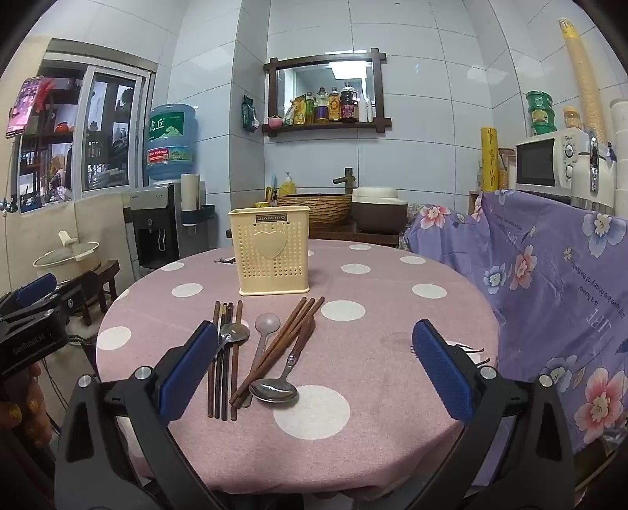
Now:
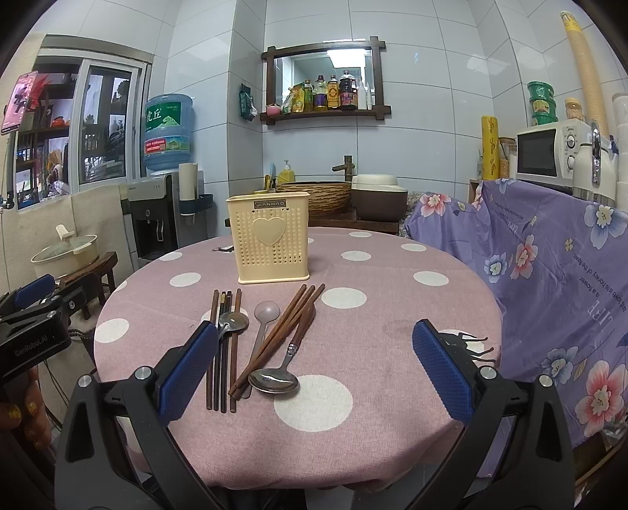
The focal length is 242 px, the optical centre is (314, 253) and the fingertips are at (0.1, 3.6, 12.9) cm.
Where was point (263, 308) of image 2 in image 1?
[264, 319]
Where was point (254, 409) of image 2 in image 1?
[255, 417]
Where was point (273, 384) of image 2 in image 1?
[273, 394]
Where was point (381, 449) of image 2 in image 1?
[377, 457]
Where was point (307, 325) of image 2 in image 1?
[307, 337]
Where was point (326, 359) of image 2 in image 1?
[325, 370]
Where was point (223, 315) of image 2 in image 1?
[224, 326]
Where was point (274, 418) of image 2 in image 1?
[273, 427]
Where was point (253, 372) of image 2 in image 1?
[253, 382]
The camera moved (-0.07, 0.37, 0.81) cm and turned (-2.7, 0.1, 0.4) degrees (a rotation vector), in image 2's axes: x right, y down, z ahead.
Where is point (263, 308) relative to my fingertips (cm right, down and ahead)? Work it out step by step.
Same point in image 1: (264, 319)
Lens distortion: small
With the camera's turn undone = (264, 319) rotated by (2.7, -0.1, -0.4) degrees = (265, 307)
Disparity in x = 265 - 263 = 2 px, too small to triangulate
Depth by eye ≈ 32.4 cm
Right of the camera ≈ -7.0 cm
Down from the camera ≈ 7.6 cm
From the fingertips = (right, down, depth) - fingertips = (-7.0, 7.6, 32.4) - (0.1, 3.6, 12.9) = (-7.1, 4.0, 19.5) cm
If I closed now, would that point be between the fingertips? no
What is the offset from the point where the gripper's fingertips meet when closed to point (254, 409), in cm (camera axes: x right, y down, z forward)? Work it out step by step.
Same point in image 1: (255, 417)
Lens distortion: too large to triangulate
Depth by eye ≈ 18.0 cm
Right of the camera ≈ -5.4 cm
Down from the camera ≈ 14.1 cm
From the fingertips = (right, down, depth) - fingertips = (-5.4, 14.1, 18.0) - (0.1, 3.6, 12.9) = (-5.5, 10.5, 5.1) cm
If I closed now, would that point be between the fingertips? no
